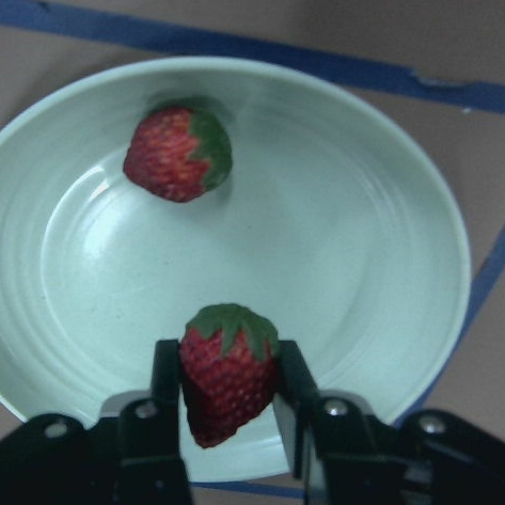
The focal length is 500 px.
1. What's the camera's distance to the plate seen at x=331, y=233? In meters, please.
0.195 meters
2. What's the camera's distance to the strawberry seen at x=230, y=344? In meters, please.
0.128 meters
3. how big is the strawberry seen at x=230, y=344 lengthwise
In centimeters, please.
3.5 centimeters
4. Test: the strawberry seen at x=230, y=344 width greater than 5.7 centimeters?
no
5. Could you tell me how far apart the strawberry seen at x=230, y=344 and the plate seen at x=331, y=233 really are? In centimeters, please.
8.6 centimeters
